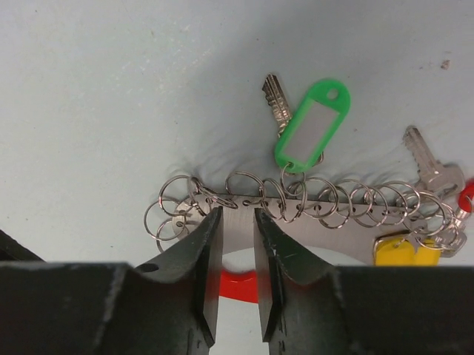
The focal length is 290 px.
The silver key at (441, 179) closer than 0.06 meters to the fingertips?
No
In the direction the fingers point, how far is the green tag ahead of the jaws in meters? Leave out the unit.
0.03
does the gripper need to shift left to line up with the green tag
No
